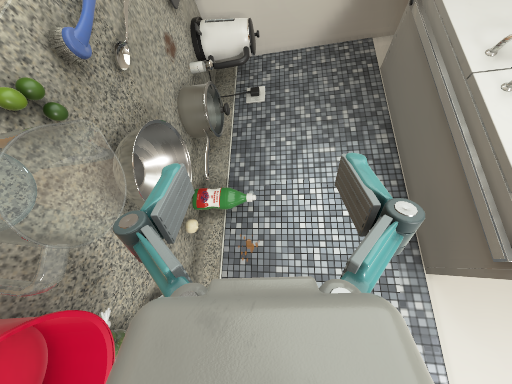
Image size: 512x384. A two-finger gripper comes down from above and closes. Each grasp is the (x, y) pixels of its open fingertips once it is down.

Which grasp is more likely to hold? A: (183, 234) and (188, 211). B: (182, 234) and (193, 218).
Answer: B

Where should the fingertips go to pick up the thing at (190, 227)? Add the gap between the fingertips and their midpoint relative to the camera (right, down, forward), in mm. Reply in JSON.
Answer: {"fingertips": [[186, 237], [190, 215]], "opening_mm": 78, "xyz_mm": [-222, 112, 680]}

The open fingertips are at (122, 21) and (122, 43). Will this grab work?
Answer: No

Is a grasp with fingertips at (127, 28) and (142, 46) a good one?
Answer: No

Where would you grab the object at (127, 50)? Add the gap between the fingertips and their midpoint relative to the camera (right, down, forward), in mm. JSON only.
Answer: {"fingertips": [[112, 26], [130, 46]], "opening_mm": 46, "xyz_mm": [-287, -332, 442]}

